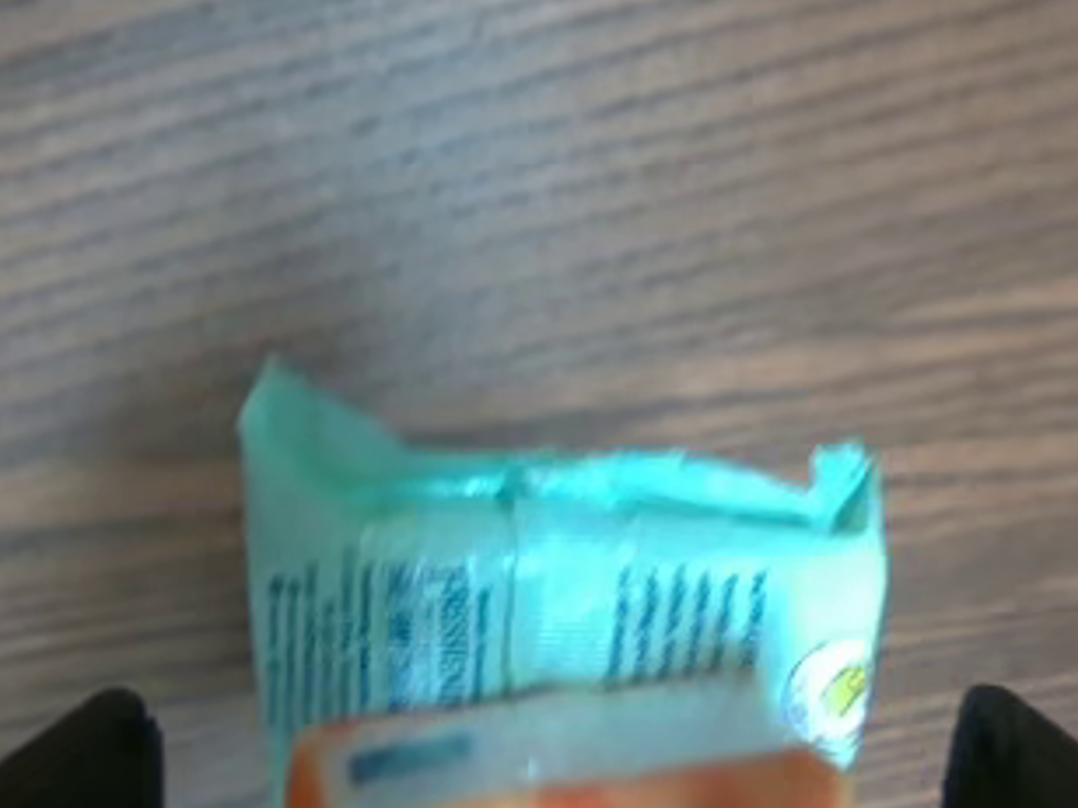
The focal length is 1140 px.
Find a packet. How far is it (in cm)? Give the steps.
Pixel: (565, 662)
Opposite edges: (257, 668), (873, 668)
Span in the image = 873 − 257 = 616 px
True span ≈ 6.9 cm
Distance from the camera = focal length × true span ÷ span in the image = 1140 × 6.9 ÷ 616 = 12.8 cm
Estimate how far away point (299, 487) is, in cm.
12.5
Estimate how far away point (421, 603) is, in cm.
12.2
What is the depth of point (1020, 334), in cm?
25.8
